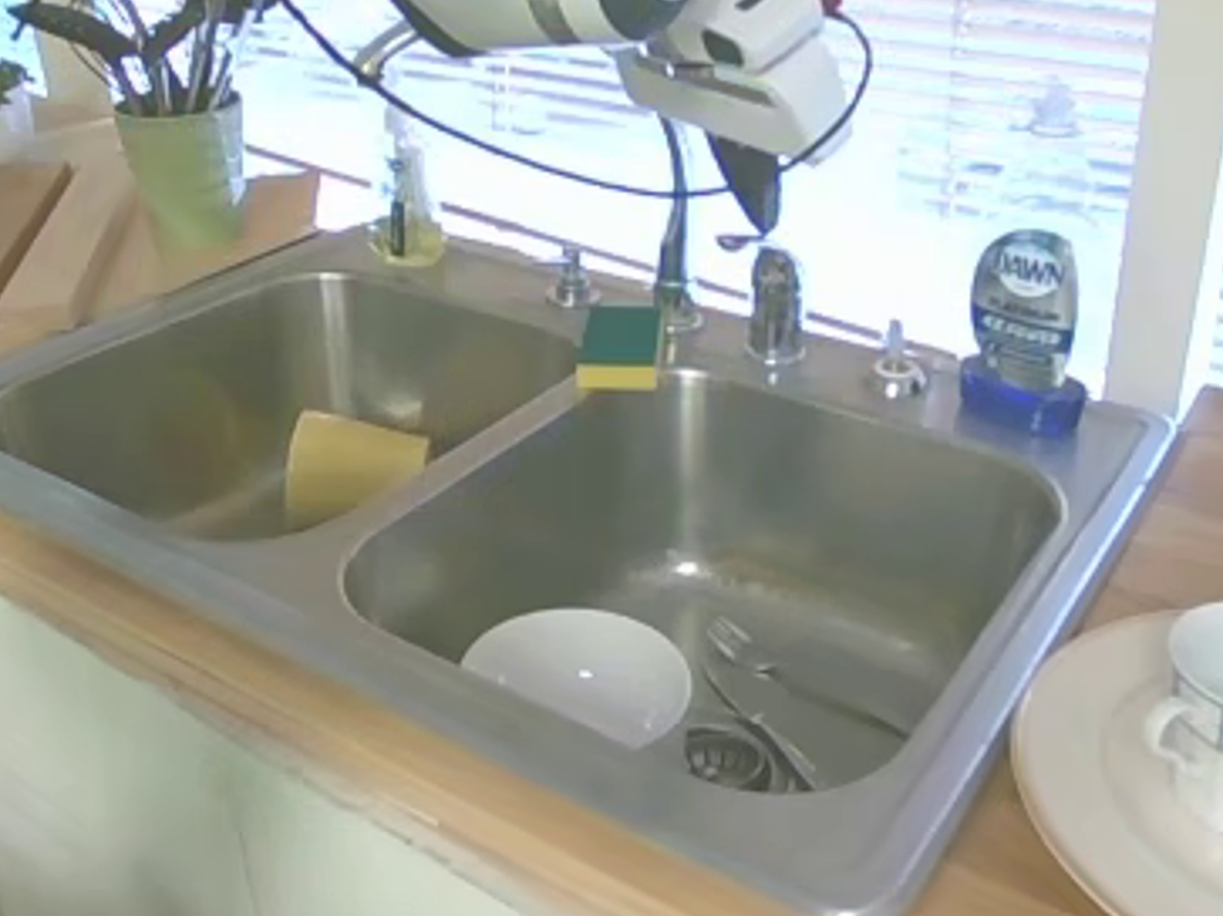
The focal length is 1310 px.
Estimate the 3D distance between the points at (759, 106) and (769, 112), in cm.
1.0
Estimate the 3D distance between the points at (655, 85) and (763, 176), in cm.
9.9
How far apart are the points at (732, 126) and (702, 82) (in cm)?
3.5
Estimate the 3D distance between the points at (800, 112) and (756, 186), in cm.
12.2
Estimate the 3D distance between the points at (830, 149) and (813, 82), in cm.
4.6
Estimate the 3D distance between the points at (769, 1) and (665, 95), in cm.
13.9
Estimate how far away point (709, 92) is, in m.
0.87
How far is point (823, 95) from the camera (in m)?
0.81
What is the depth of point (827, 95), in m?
0.81
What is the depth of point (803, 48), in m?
0.80
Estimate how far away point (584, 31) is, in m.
0.72
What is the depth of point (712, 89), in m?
0.87
